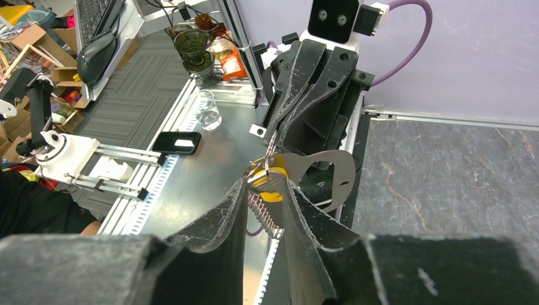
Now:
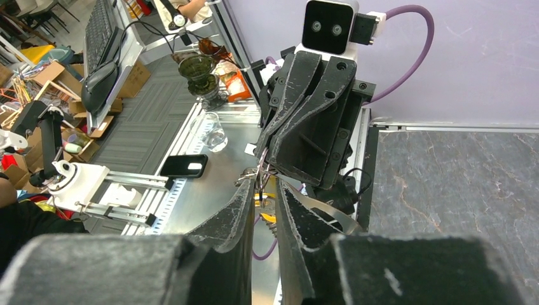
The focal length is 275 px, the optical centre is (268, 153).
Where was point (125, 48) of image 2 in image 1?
[124, 19]
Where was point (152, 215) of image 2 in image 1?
[144, 189]
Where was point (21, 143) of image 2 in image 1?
[10, 111]
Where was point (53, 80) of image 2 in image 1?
[33, 44]
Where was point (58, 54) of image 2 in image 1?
[38, 16]
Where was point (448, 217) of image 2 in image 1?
[428, 203]
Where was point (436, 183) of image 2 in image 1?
[420, 171]
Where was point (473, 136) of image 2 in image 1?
[458, 128]
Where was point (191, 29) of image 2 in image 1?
[190, 3]
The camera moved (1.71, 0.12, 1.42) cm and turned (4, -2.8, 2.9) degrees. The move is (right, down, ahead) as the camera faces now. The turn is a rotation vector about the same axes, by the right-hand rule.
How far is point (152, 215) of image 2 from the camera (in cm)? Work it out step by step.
Same point in image 1: (144, 189)
Lens distortion: small
Without the rotation = (144, 189) rotated by (-4, 2.8, -2.9) degrees = (161, 214)
Disparity in x = 161 - 152 = 9 px, too small to triangulate
Depth by eye ≈ 72.0 cm
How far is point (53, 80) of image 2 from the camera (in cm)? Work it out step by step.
Same point in image 1: (33, 44)
Lens distortion: small
Without the rotation = (33, 44) rotated by (-4, 2.8, -2.9) degrees = (56, 80)
Disparity in x = 56 - 53 = 3 px, too small to triangulate
Depth by eye ≈ 252.7 cm
